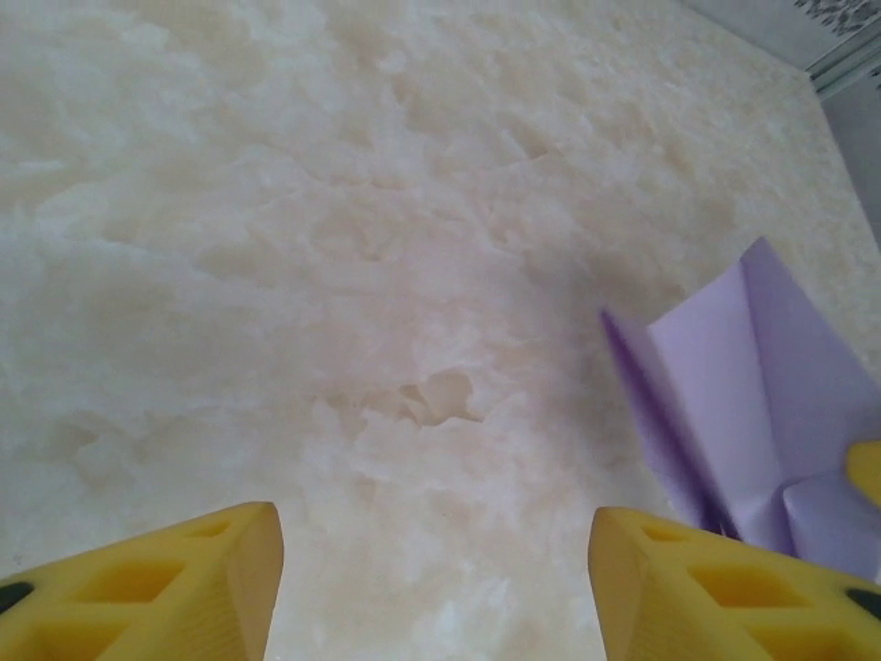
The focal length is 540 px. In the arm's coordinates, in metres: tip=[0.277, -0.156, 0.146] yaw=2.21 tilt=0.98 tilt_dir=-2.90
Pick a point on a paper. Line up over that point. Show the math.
Paper: at (750, 398)
Spot straight below the gripper: (252, 553)
Error right in the picture: about 0.185 m
Error up in the picture: about 0.066 m
Picture right, in the arm's axes = (cos(yaw), sin(yaw)) = (cos(2.21), sin(2.21)) = (-0.597, 0.803)
Picture up, in the arm's axes = (-sin(yaw), cos(yaw)) = (-0.803, -0.597)
Move = error right * picture right + error up * picture up = 0.185 * (-0.597, 0.803) + 0.066 * (-0.803, -0.597) = (-0.163, 0.109) m
New position = tip + move = (0.277, -0.156) + (-0.163, 0.109) = (0.114, -0.047) m
Distance to move = sqrt((-0.163)^2 + 0.109^2) = 0.196 m
Already lined up (within 0.02 m)? 0.196 >= 0.02, so no
